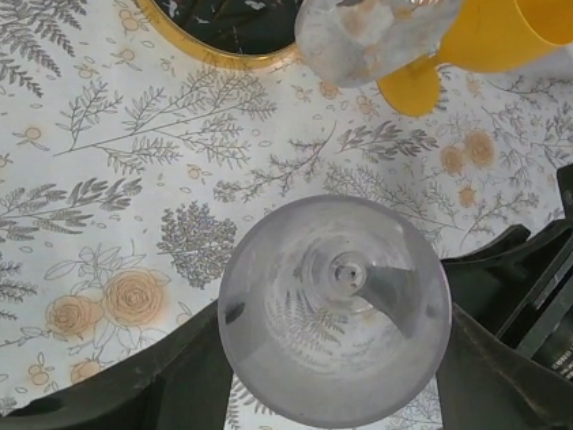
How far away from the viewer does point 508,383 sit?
8.4cm

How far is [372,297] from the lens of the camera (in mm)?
138

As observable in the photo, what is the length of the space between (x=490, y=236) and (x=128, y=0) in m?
0.381

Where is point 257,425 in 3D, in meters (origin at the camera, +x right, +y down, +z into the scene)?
(-0.021, 0.158, 0.392)

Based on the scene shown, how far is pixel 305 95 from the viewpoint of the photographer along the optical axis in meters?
0.457

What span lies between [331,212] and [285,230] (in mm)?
13

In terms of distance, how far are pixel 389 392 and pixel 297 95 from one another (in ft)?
1.187

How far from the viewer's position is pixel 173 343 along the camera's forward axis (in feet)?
0.361

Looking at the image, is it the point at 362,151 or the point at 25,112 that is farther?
the point at 362,151

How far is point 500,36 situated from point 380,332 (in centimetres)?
30.4

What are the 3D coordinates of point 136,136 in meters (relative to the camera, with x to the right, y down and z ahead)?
(-0.106, -0.055, 0.396)

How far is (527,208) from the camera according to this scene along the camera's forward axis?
542mm

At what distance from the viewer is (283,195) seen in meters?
0.433

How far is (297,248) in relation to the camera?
13.7 centimetres

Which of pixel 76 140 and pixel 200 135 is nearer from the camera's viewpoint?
pixel 76 140

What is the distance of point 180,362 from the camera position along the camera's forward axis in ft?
0.324

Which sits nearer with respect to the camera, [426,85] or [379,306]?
[379,306]

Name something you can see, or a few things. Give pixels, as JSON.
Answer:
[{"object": "wine glass", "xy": [334, 309]}]
